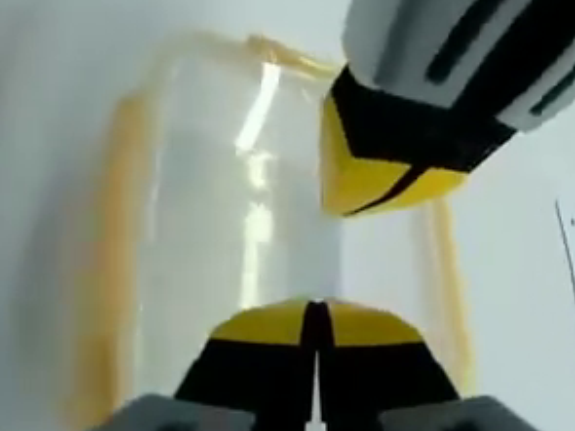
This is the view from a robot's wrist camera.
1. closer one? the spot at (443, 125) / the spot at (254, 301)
the spot at (443, 125)
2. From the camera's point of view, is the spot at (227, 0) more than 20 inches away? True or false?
false
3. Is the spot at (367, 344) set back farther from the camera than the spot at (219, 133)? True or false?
false
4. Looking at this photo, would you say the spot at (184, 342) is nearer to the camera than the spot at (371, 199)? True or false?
false
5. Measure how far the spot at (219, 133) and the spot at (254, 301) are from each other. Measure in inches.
about 3.8 inches
